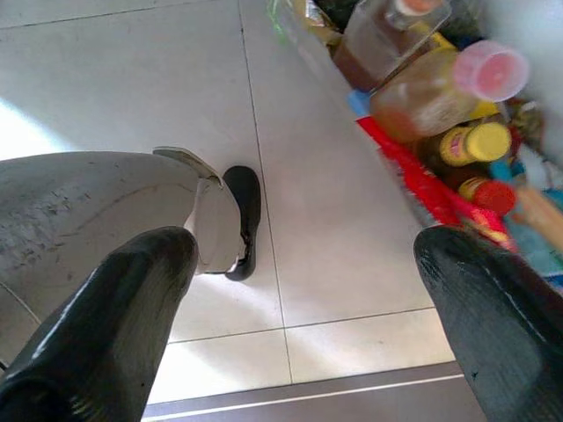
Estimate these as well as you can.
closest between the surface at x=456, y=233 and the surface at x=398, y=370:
surface at x=456, y=233
